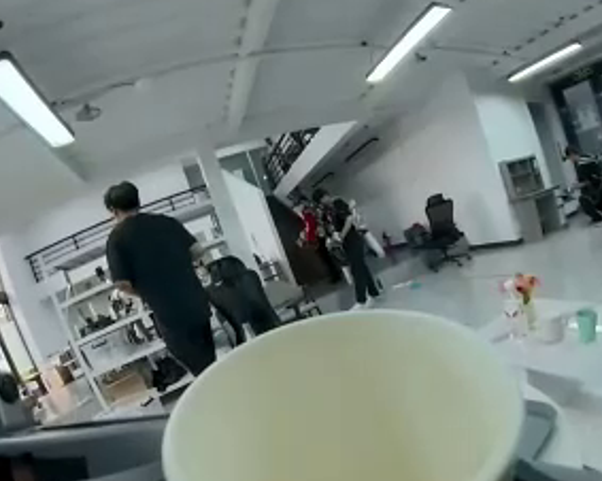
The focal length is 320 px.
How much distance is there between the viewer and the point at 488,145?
422.0 centimetres

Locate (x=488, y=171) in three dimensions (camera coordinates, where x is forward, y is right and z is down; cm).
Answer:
(434.0, 274.1, -112.7)

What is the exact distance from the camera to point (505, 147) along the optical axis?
4288 millimetres

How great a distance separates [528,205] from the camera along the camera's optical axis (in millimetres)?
3949

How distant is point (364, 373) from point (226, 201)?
4110 mm

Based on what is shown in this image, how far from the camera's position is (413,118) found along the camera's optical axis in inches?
205.23

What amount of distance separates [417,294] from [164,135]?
12.012 ft

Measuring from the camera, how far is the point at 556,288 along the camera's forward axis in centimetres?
222.1

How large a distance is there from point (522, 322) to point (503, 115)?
187.13 inches

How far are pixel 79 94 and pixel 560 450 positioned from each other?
11.239ft

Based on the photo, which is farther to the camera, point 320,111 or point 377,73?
point 320,111

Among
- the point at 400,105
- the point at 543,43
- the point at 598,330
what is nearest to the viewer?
the point at 598,330

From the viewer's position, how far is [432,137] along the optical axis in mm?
5000

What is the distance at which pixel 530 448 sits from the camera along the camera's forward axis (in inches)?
10.75

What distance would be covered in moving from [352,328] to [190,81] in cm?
353.2

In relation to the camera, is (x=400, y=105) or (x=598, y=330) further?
(x=400, y=105)

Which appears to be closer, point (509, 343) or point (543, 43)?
point (509, 343)

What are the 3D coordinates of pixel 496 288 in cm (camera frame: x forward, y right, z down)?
(285.5, 197.7, 43.3)

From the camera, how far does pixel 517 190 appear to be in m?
4.19

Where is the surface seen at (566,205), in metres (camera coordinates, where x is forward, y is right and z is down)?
(4.249, 4.275, -0.759)

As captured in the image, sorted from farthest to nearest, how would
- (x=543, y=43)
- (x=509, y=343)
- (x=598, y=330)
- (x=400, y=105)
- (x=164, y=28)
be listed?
(x=400, y=105), (x=543, y=43), (x=164, y=28), (x=509, y=343), (x=598, y=330)

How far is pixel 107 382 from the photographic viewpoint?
3.07 metres

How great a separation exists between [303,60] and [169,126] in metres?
1.68
